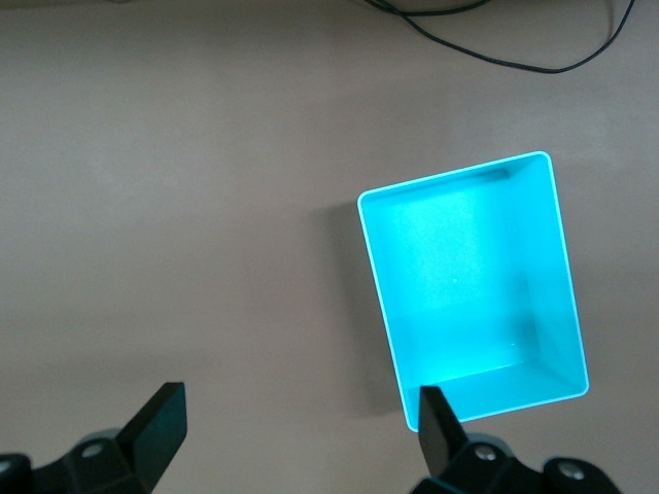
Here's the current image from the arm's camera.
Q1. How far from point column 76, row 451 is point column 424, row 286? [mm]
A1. 531 mm.

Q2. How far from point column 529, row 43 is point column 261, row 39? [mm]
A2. 381 mm.

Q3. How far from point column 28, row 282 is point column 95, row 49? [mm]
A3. 358 mm.

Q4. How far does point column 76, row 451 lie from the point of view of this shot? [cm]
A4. 10.5 cm.

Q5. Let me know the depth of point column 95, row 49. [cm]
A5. 56.2 cm.

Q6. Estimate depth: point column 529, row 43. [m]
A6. 0.560 m.

